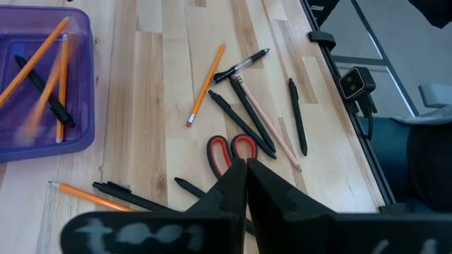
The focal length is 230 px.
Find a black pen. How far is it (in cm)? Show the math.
Position in the image: (217, 98)
Edge pixels: (209, 90), (276, 158)
Size in the image = √((276 - 209)² + (158 - 90)²) = 95 px
True size ≈ 14.5 cm
Distance = focal length × true size / size in the image = 230 × 14.5 / 95 = 35.1 cm
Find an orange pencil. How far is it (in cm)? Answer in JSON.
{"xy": [196, 106], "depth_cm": 34.0}
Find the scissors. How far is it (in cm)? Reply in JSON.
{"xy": [247, 140], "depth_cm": 33.5}
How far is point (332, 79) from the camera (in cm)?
44.4
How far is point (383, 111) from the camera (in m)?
1.683
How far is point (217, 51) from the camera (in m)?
0.407
